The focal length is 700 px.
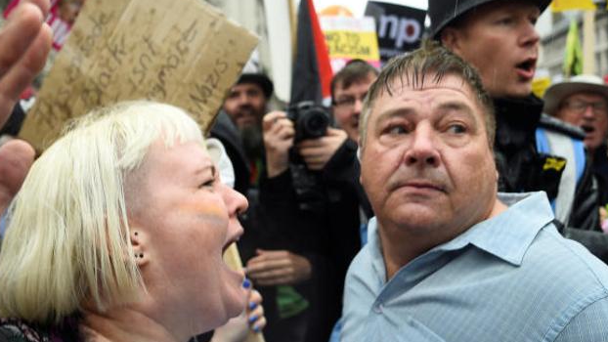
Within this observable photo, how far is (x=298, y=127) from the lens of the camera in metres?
3.21

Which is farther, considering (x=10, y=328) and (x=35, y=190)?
(x=35, y=190)

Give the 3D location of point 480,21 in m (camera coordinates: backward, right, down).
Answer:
(-2.29, 0.58, -0.49)

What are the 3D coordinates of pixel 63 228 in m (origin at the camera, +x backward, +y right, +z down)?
(-1.62, -0.55, 0.13)

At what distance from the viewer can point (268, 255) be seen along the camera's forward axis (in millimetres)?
3351

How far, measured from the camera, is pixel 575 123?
14.5ft

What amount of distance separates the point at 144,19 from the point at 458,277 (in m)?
1.43

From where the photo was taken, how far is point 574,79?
448 cm

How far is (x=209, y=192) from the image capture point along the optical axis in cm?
178

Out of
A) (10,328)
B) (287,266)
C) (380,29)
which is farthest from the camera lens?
(380,29)

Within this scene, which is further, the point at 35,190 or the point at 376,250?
the point at 376,250

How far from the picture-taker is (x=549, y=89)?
4.71 m

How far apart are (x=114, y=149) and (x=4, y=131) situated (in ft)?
4.90

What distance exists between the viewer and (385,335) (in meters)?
1.77

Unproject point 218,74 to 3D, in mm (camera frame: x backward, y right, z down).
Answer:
(-2380, -290, -327)

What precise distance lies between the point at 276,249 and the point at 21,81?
2.31 m

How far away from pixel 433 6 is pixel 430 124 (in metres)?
0.80

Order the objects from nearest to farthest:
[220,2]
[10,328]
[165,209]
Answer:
[10,328] → [165,209] → [220,2]

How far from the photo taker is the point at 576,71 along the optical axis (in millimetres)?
6319

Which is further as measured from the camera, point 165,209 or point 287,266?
point 287,266

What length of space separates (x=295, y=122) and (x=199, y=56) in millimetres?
918

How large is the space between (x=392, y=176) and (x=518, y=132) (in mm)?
645

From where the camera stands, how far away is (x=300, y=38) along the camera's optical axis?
337 centimetres
